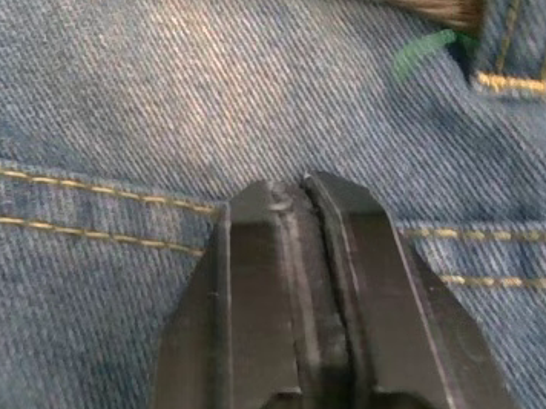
From the viewpoint of this photo, point (278, 365) is 2 inches away.
Point (511, 49) sits 4 inches from the camera.
The depth of point (29, 233) is 4 inches.
Point (476, 132) has a depth from the camera of 4 inches.
The segment joining point (29, 233) and point (511, 49) has a length of 3 inches.
The distance between the lens and point (6, 241) is 4 inches.
Point (404, 95) sits 4 inches from the camera.
